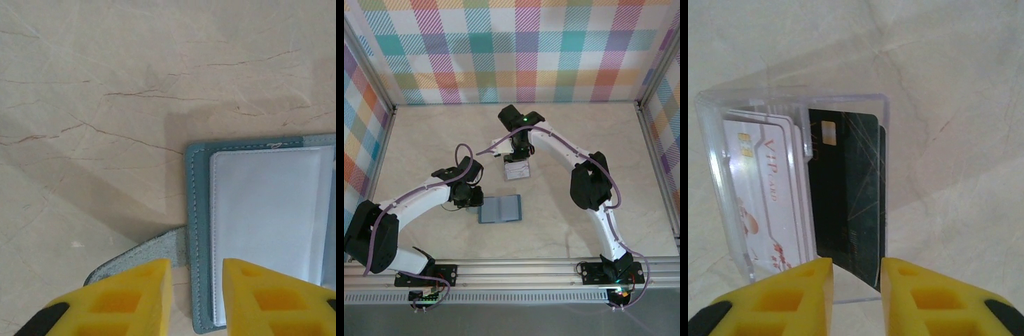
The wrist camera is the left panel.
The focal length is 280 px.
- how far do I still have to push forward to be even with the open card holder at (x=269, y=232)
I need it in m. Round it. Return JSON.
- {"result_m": 0.04}
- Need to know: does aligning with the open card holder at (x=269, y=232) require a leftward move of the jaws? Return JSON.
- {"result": false}
